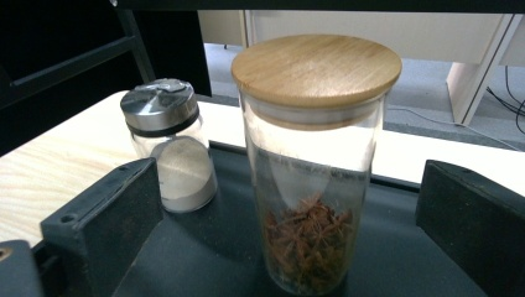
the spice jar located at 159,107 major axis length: 11.6 centimeters
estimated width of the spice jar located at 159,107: 5.2 centimeters
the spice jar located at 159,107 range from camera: 19.0 centimeters
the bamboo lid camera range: 10.2 centimeters
